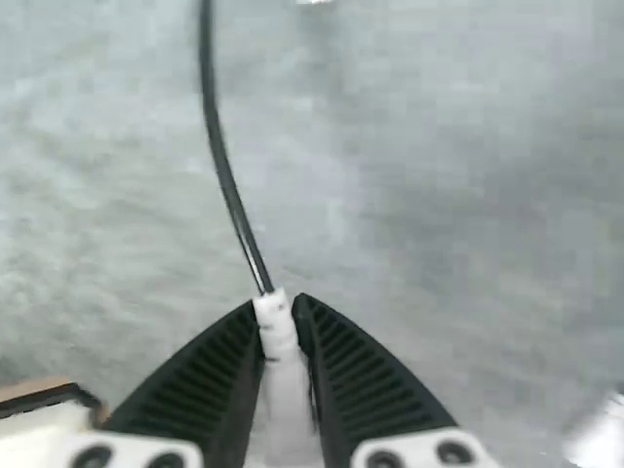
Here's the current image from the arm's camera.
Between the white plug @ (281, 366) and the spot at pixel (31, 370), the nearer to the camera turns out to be the white plug @ (281, 366).
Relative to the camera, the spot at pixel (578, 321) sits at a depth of 7 inches.
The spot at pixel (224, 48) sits 5 inches from the camera.
